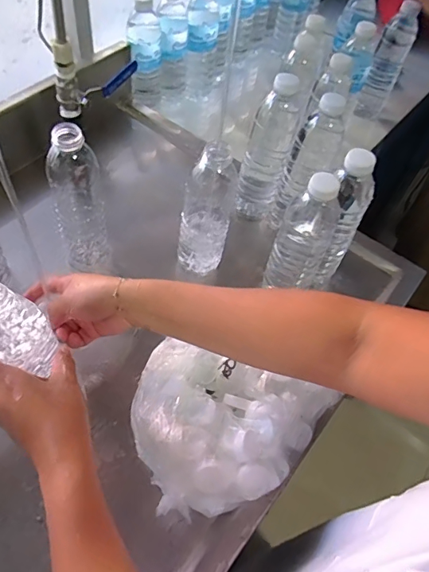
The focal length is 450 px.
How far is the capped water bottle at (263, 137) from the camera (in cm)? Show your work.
Endpoints: (288, 72), (247, 219)
Physical size ≈ 21.3 cm
Size in pixels = √((288 - 247)² + (219 - 72)²) = 153 px
Distance from the camera = focal length · physical size / size in pixels = 450 · 21.3 / 153 = 62.6 cm
